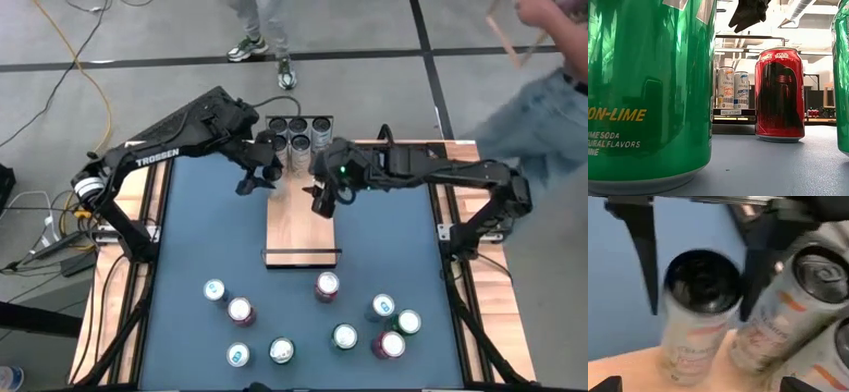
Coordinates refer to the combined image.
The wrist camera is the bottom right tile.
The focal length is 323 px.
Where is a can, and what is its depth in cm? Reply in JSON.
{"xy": [695, 326], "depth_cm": 22.1}
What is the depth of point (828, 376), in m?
0.23
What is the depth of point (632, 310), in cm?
42.3
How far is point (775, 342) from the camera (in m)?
0.29
